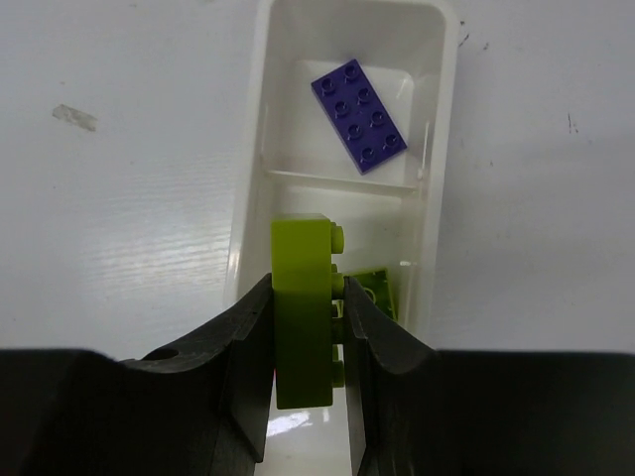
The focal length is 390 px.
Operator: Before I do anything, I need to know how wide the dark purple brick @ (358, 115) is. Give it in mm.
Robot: roughly 32 millimeters
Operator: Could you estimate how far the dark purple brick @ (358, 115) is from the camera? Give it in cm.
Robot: About 23.6 centimeters.
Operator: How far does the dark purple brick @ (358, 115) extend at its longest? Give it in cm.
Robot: Around 6.4 centimeters, longest side.
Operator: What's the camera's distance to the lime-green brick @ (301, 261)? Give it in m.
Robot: 0.122 meters or so.
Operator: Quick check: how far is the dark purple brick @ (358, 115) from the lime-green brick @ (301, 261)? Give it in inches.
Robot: Just about 5.6 inches.
